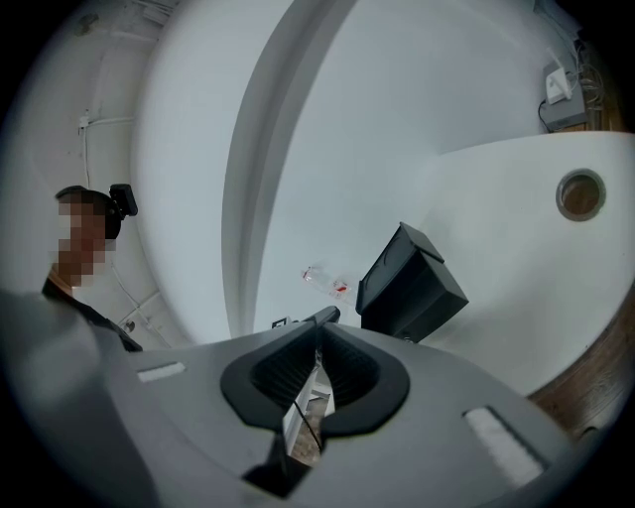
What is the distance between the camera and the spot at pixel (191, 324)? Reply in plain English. Somewhere near 58.7 in.
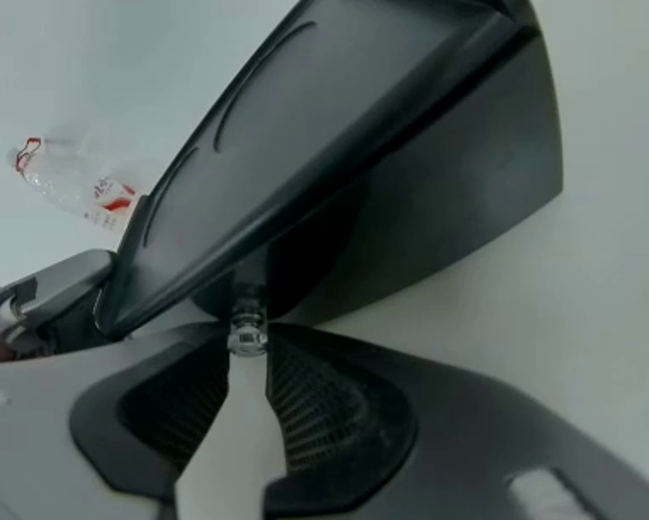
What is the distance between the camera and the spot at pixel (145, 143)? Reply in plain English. Somewhere near 12.3 in.
